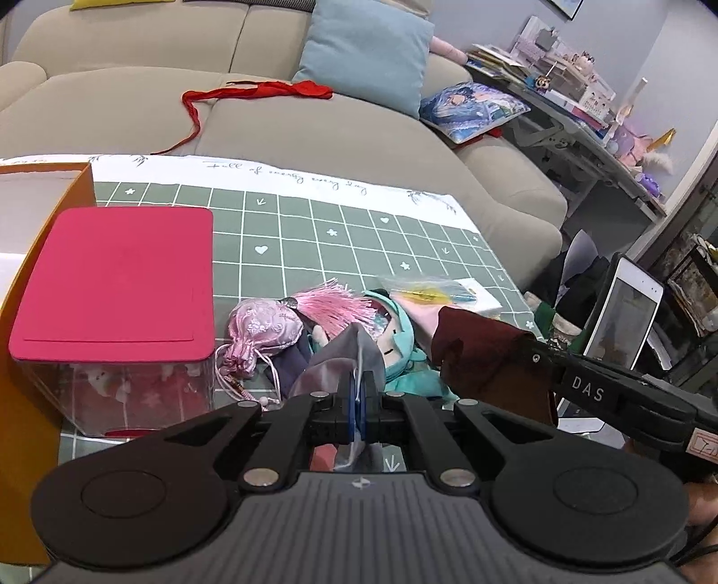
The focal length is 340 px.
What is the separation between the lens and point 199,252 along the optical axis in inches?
6.88

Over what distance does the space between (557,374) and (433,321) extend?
0.18 metres

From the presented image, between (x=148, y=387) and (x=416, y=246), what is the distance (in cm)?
39.5

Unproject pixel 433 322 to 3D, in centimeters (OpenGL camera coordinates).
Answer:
(7.1, -2.1, -32.1)

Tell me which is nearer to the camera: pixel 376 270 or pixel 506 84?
pixel 376 270

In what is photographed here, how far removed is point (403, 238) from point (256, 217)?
0.682ft

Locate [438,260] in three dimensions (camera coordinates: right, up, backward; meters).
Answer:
(0.113, 0.057, -0.473)

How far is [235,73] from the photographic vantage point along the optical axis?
845 millimetres

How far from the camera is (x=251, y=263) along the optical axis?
34.2 cm

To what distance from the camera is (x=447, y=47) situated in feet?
3.43

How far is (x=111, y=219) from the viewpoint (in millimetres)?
163

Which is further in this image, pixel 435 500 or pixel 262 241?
pixel 262 241

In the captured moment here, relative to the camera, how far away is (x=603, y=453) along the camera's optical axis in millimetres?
55

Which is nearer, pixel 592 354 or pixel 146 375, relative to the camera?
pixel 146 375

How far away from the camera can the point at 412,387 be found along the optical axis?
27.8 cm

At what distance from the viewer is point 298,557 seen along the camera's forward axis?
0.127 feet

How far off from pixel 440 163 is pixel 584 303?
55.1cm

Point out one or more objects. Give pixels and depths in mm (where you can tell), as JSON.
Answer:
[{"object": "red lid", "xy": [117, 279], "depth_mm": 142}, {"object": "grey cloth", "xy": [334, 360]}, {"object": "orange box", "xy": [27, 189]}, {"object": "pink satin pouch", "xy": [263, 330], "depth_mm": 254}, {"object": "green grid mat", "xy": [314, 238], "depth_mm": 404}, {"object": "teal plush doll", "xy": [397, 351], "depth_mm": 290}]
